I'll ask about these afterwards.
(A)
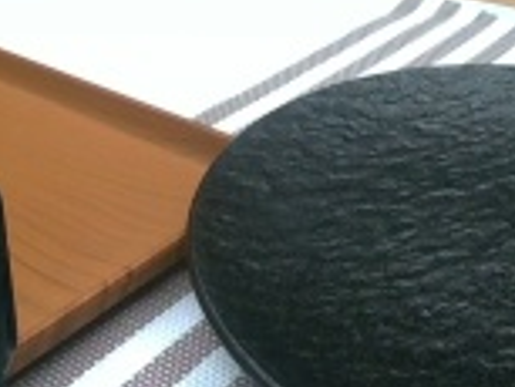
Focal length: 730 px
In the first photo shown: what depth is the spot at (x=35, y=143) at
The picture puts the spot at (x=35, y=143) at a depth of 30 cm.
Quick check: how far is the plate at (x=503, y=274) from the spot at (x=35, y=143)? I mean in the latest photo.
Straight-line distance, the plate at (x=503, y=274) to the spot at (x=35, y=143): 19 cm.
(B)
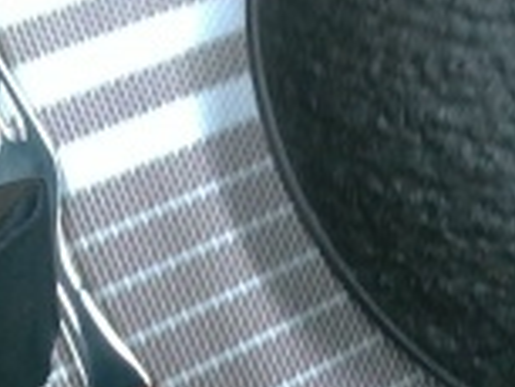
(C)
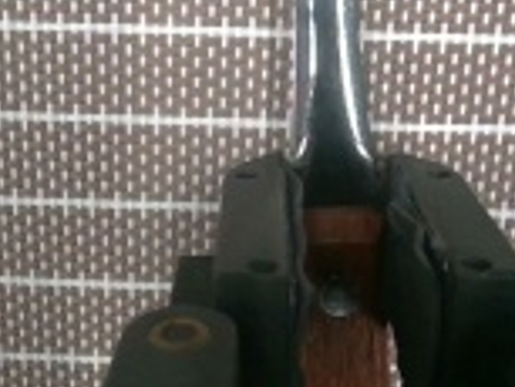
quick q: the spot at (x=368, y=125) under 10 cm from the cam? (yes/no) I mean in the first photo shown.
no
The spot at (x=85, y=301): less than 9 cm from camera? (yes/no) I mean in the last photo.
no
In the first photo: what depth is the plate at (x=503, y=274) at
The range from the camera to the plate at (x=503, y=274) is 21 cm.
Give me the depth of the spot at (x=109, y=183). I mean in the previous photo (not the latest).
In camera coordinates, the spot at (x=109, y=183) has a depth of 18 cm.
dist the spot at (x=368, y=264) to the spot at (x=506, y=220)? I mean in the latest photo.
The Euclidean distance from the spot at (x=368, y=264) to the spot at (x=506, y=220) measures 3 cm.
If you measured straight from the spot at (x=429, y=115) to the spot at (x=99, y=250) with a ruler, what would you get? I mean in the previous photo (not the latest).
The straight-line distance between the spot at (x=429, y=115) and the spot at (x=99, y=250) is 9 cm.
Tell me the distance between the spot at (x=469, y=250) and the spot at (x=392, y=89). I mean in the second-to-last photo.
The spot at (x=392, y=89) lies at a distance from the spot at (x=469, y=250) of about 4 cm.
